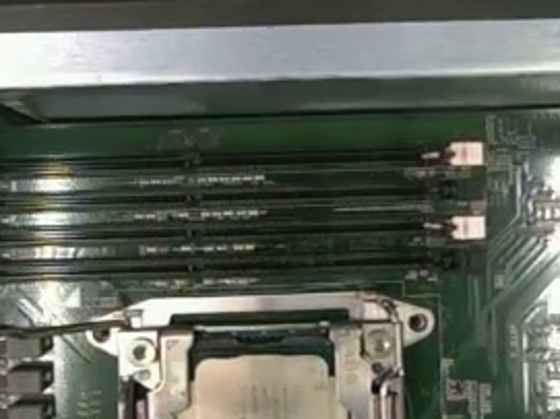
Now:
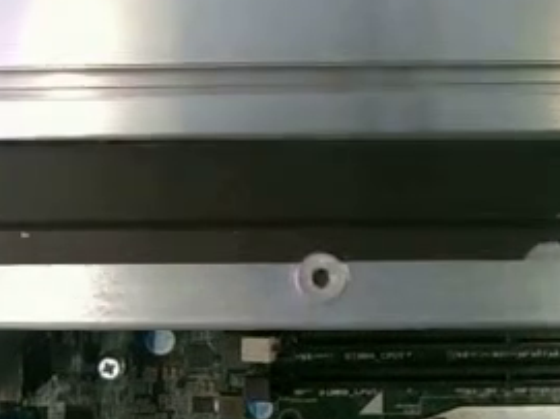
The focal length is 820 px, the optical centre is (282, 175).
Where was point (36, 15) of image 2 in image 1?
out of view
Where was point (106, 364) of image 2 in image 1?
out of view
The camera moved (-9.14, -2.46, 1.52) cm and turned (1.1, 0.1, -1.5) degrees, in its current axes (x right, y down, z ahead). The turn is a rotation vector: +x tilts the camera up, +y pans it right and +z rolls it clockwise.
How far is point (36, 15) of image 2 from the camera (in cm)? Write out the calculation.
Match in image 1: out of view, so can't triangulate
Depth ~ 26.2 cm
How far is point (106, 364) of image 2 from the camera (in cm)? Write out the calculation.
Match in image 1: out of view, so can't triangulate
Depth ~ 22.9 cm
